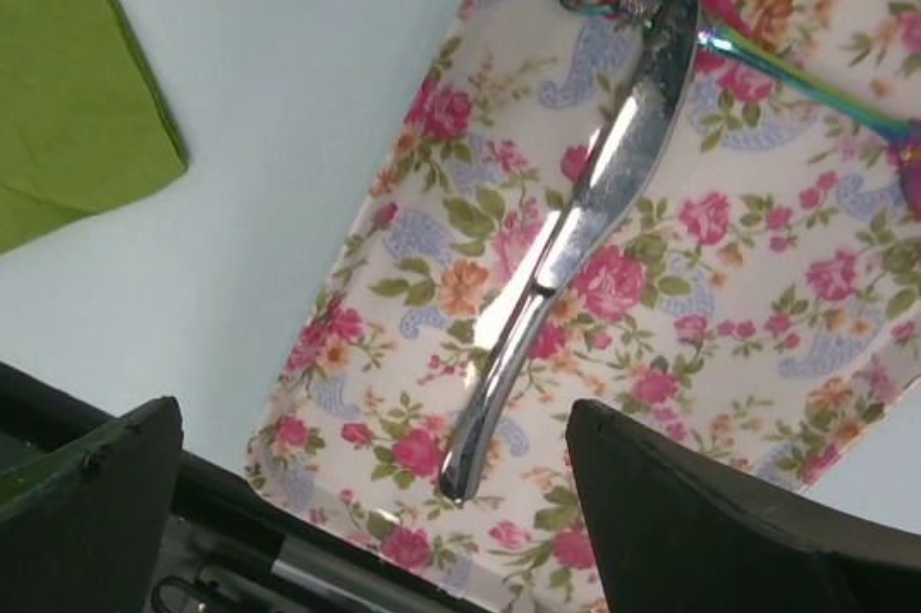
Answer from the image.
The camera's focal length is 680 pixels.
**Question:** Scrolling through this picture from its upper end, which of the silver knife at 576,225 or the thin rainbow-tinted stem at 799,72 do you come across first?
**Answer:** The thin rainbow-tinted stem.

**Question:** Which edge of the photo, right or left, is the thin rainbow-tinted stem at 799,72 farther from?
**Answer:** Left.

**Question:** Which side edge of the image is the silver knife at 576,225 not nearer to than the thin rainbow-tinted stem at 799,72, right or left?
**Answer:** Right.

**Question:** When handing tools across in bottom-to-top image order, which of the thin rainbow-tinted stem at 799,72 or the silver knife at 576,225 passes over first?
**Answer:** The silver knife.

